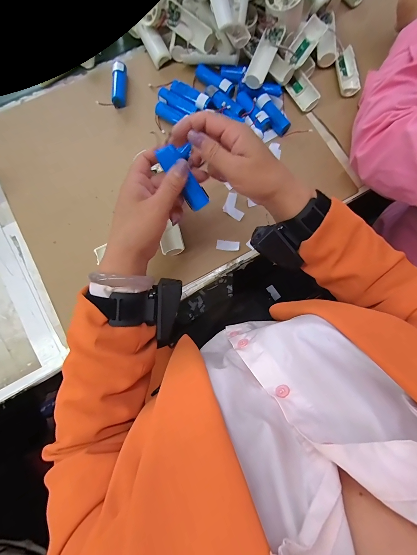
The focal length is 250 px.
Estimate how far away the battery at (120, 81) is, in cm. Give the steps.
Edge pixels: (120, 61), (118, 108)
True size ~ 8.1 cm
Apparent size = sqrt((120 - 118)**2 + (108 - 61)**2) = 47 px
Depth = focal length * true size / apparent size = 250 * 8.1 / 47 = 43.1 cm
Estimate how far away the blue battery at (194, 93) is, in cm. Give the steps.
Edge pixels: (170, 84), (214, 108)
True size ~ 8.4 cm
Apparent size = sqrt((214 - 170)**2 + (108 - 84)**2) = 50 px
Depth = focal length * true size / apparent size = 250 * 8.4 / 50 = 42.0 cm
